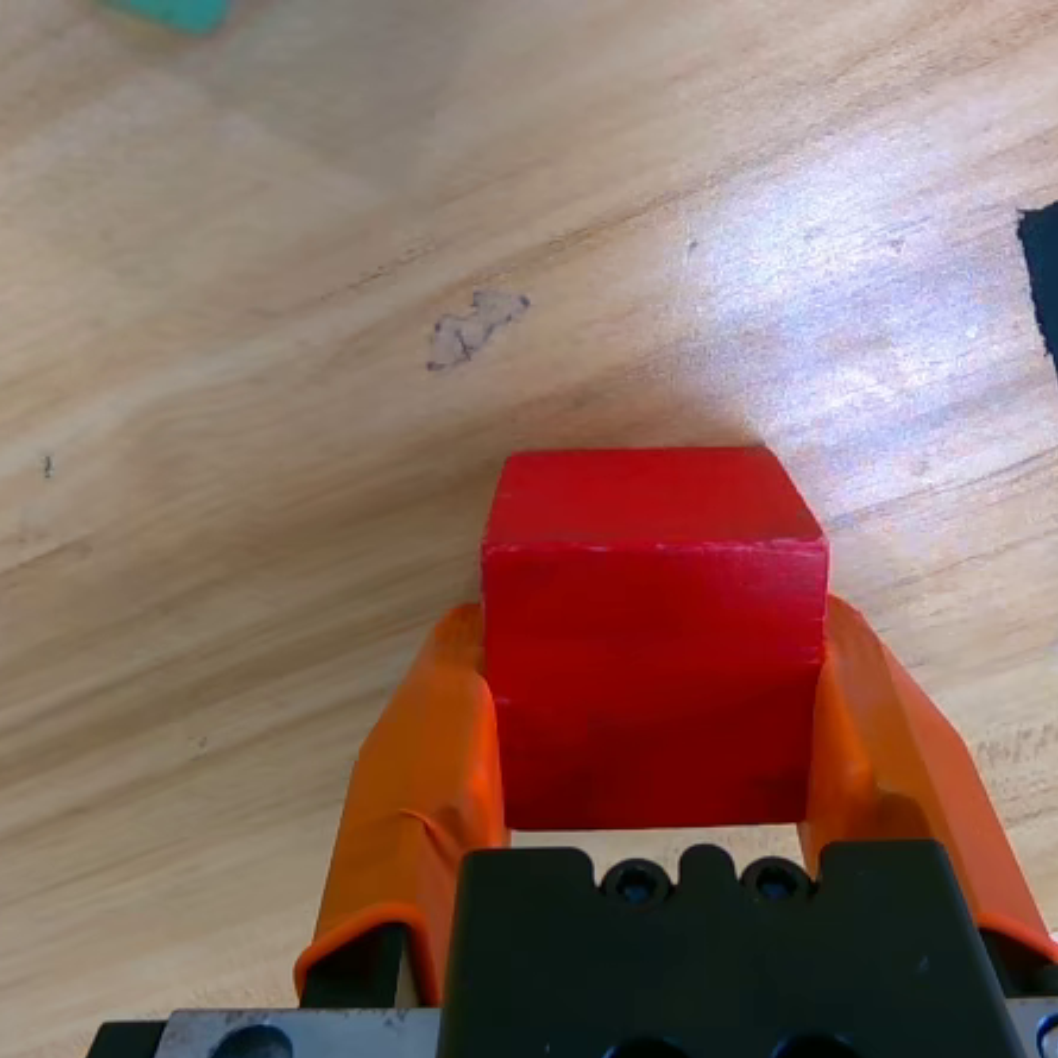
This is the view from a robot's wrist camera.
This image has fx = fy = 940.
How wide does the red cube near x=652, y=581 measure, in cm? Approximately 3.9 cm
